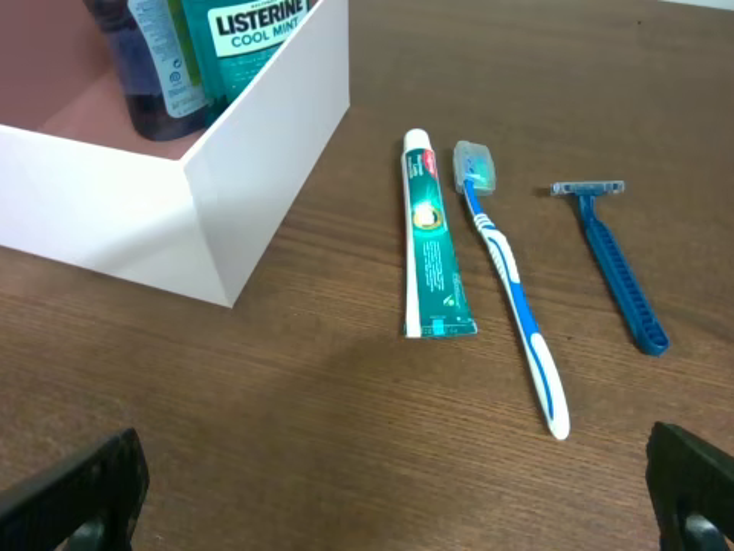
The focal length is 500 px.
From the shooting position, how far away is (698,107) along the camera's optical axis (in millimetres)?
375

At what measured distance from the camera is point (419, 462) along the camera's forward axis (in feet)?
0.683

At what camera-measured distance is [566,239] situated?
0.287 m

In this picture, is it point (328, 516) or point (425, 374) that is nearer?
point (328, 516)

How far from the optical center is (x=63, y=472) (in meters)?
0.076

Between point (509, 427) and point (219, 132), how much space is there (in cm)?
17.5

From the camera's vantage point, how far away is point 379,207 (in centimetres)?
30.2

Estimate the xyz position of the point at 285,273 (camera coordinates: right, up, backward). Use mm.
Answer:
(-44, 1, -270)

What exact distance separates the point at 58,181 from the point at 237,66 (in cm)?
11.3

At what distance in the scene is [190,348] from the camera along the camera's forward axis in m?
0.241

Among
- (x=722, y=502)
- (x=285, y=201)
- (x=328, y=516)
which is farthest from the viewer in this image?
(x=285, y=201)

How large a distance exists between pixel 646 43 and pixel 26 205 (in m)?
0.491

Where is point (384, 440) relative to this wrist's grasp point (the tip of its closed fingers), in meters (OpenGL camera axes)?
(0.005, -0.036, -0.119)

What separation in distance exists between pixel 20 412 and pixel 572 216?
0.998 ft

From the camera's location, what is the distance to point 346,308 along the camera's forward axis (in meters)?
0.256

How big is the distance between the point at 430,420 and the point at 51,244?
0.688 ft

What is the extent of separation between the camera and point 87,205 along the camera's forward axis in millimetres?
217

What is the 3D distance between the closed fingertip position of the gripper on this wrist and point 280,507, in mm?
123

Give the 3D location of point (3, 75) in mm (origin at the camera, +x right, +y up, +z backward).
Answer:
(-225, 124, -312)

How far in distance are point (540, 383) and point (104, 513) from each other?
18.7 centimetres

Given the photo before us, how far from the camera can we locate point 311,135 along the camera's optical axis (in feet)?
0.984

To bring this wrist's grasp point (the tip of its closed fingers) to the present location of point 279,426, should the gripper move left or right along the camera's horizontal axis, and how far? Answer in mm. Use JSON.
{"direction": "left", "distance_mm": 41}

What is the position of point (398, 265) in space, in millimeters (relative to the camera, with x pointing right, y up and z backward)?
(18, 5, -274)

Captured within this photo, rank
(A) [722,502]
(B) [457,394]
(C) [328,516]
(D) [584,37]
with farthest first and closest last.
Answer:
(D) [584,37] → (B) [457,394] → (C) [328,516] → (A) [722,502]

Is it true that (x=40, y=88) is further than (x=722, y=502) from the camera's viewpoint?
Yes

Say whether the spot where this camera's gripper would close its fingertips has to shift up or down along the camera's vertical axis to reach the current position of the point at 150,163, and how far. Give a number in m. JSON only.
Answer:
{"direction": "up", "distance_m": 0.076}

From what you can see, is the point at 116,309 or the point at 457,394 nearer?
the point at 457,394
